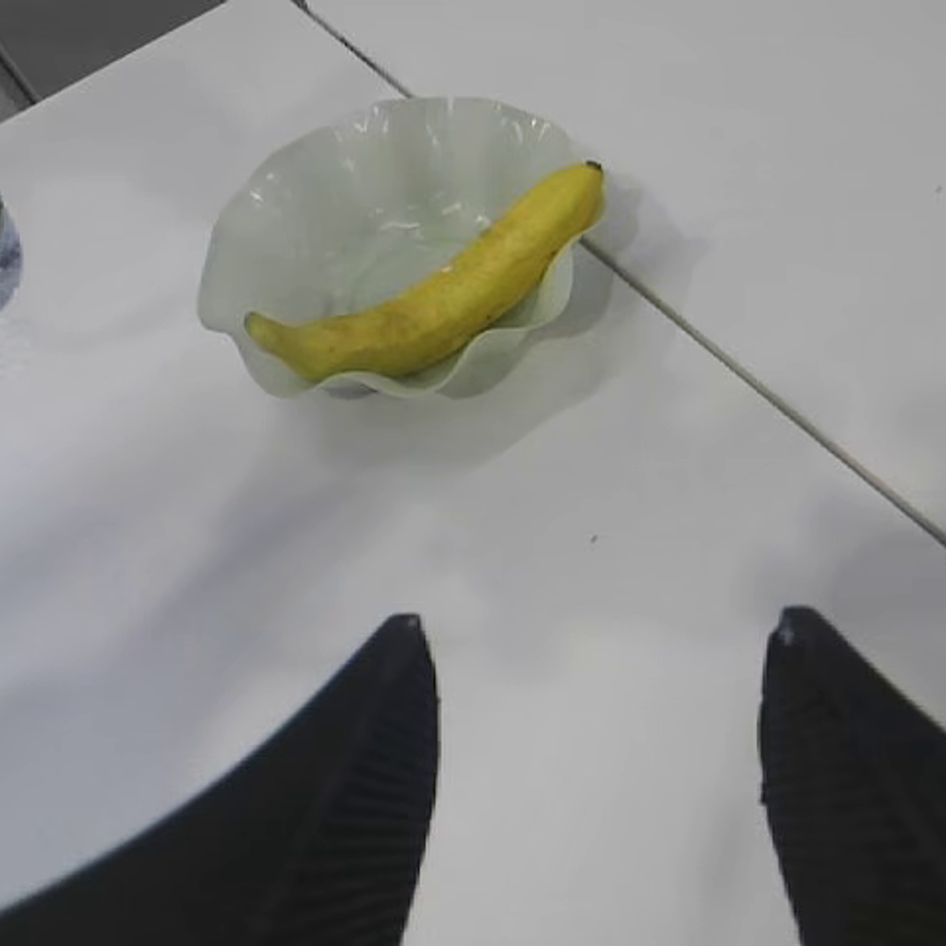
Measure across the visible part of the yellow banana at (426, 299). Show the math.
Real size ≈ 17.0 cm
Opposite edges: (288, 364), (590, 223)
Apparent size = √((590 − 288)² + (364 − 223)²) = 333 px
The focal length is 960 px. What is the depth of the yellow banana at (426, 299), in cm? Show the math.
Distance from the camera = focal length × real size / apparent size = 960 × 17.0 / 333 = 49.0 cm
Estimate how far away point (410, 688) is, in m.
0.103
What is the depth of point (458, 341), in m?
0.522
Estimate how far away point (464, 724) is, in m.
0.420
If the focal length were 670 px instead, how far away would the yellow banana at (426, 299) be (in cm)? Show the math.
Distance from the camera = focal length × real size / apparent size = 670 × 17.0 / 333 = 34.2 cm
